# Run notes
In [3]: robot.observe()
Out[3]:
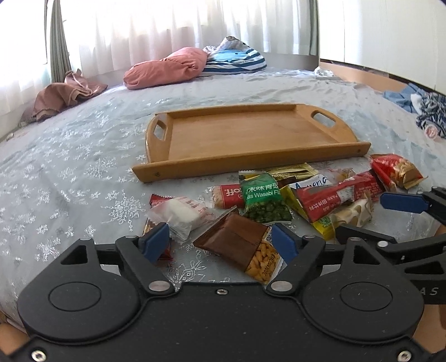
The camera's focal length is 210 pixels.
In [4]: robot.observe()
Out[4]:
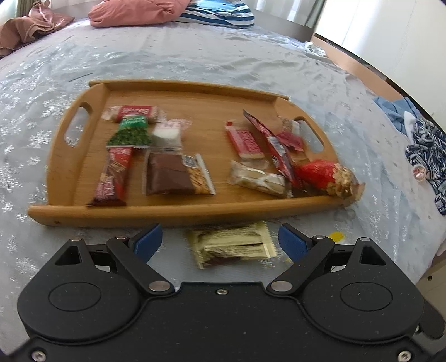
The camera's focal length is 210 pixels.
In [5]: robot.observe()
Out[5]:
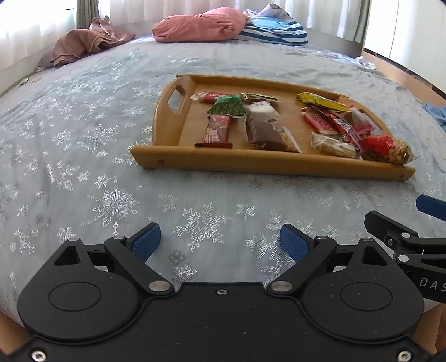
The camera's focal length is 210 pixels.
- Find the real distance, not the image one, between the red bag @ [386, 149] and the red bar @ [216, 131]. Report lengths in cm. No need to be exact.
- 22 cm.
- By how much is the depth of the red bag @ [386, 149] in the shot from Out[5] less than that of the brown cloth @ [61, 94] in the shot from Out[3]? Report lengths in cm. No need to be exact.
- 70 cm.
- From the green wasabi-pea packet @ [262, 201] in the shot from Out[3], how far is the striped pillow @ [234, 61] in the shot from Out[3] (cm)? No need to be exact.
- 134 cm.
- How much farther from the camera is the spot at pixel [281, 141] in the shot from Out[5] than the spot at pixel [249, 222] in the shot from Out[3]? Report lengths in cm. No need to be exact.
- 5 cm.
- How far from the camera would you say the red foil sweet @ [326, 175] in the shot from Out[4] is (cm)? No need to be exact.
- 22 cm.
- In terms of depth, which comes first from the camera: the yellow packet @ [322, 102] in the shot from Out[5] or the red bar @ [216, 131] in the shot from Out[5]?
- The red bar.
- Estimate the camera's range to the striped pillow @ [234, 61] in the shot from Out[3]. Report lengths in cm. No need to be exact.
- 127 cm.
